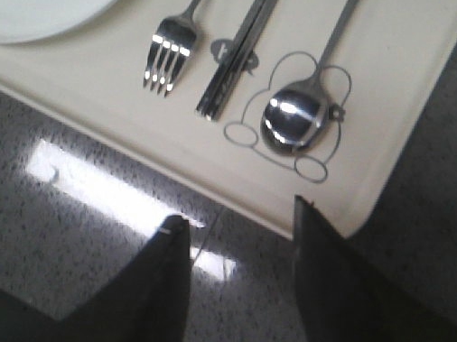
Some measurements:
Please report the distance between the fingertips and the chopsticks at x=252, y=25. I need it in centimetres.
around 18.4 cm
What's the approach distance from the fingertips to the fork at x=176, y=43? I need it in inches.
around 6.7 in
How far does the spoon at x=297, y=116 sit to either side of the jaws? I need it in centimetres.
3.2 cm right
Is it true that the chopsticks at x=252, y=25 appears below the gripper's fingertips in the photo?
nope
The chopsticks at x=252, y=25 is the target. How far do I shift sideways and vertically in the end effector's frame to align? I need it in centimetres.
0.6 cm right / 3.1 cm up
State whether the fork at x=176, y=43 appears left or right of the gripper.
left
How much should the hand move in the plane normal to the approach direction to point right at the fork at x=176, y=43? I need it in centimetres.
4.0 cm left / 2.2 cm up
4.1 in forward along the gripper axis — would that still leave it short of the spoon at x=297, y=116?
yep
